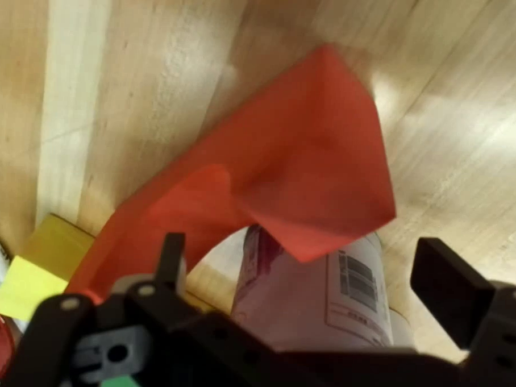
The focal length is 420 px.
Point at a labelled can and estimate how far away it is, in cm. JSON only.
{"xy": [311, 306], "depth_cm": 16.2}
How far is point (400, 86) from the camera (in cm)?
16.8
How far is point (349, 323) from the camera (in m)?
0.16
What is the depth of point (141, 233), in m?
0.18
